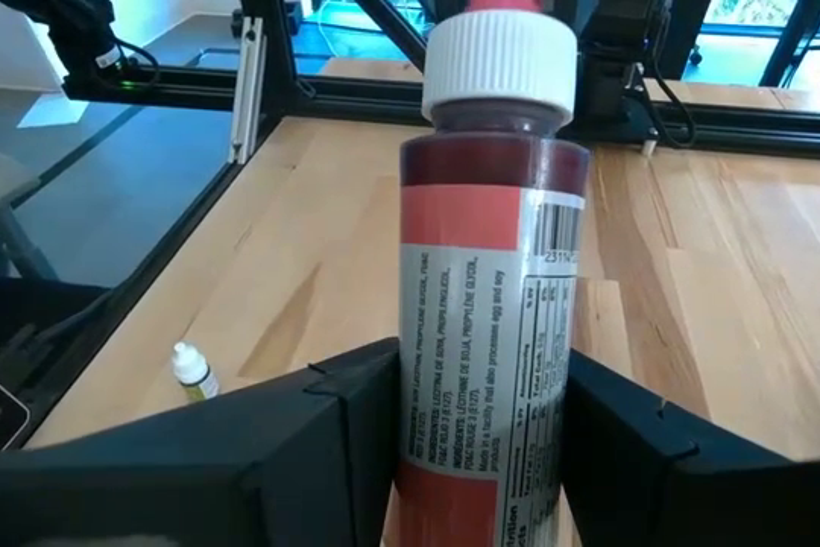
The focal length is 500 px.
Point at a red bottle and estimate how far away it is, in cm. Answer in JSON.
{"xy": [494, 177], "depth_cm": 7.3}
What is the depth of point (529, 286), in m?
0.075
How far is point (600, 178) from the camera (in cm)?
48.4
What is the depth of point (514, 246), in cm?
7.4
